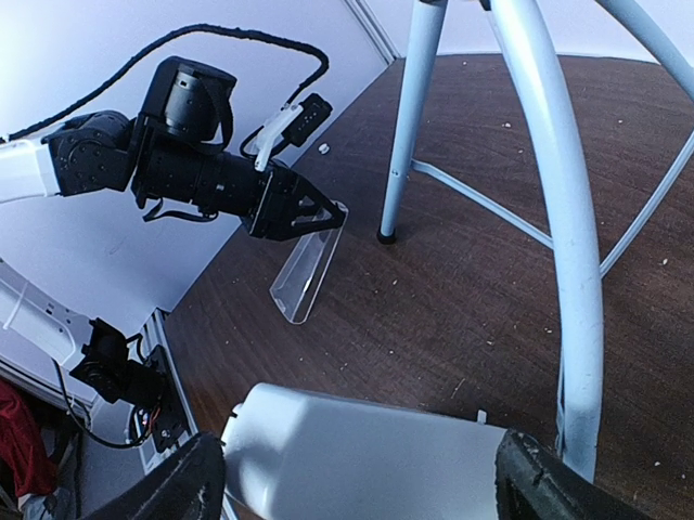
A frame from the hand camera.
Question: Pulling the music stand at (564, 217) toward the side edge of the photo it's closest to: right or left?
Answer: right

Question: Which half of the picture (right or left) would you mask so that the part of the music stand at (564, 217) disappears?
Answer: right

